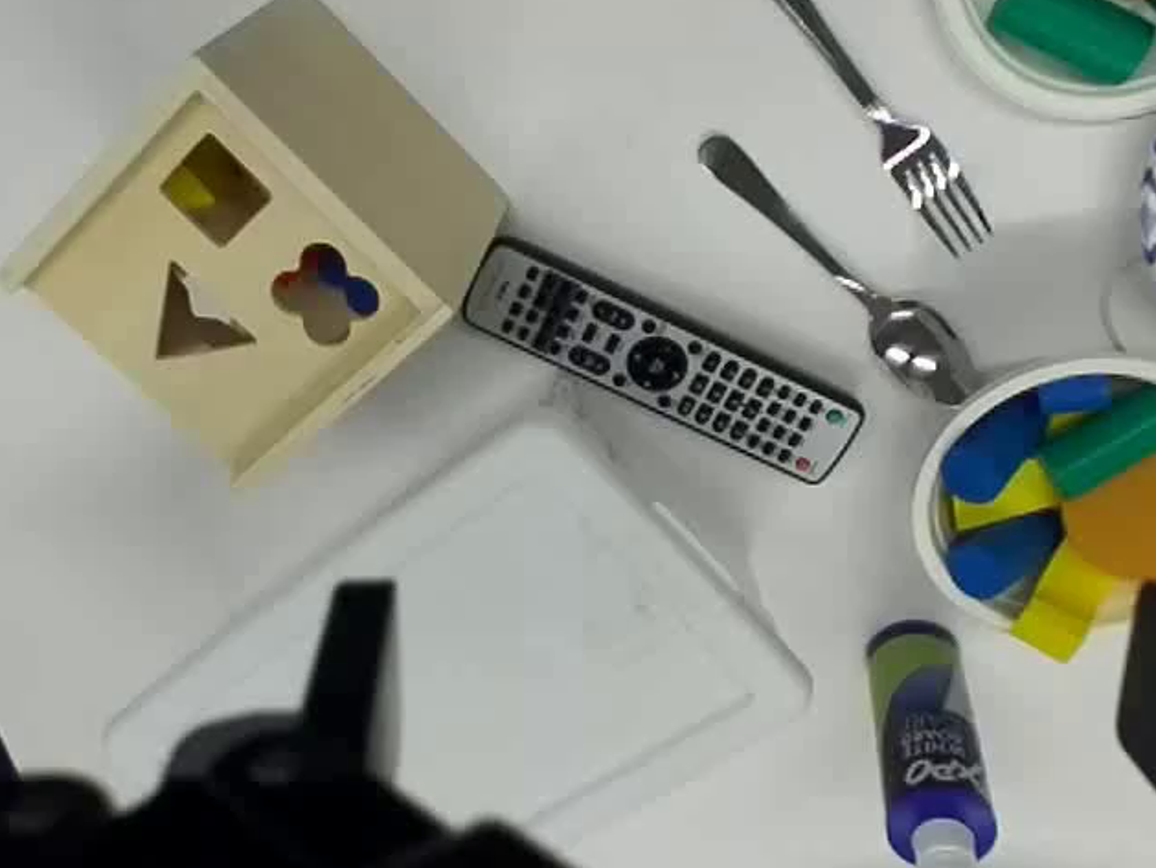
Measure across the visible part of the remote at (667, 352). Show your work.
True size ≈ 5.1 cm
Opposite edges: (642, 405), (684, 317)
Size in pixels = √((684 - 642)² + (405 - 317)²) = 98 px
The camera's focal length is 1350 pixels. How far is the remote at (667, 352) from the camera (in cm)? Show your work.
Depth = focal length × true size / size in pixels = 1350 × 5.1 / 98 = 70.3 cm
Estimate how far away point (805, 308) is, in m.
0.664
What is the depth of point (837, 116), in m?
0.615
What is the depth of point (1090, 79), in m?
0.581
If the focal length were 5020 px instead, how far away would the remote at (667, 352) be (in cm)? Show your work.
Depth = focal length × true size / size in pixels = 5020 × 5.1 / 98 = 261.2 cm
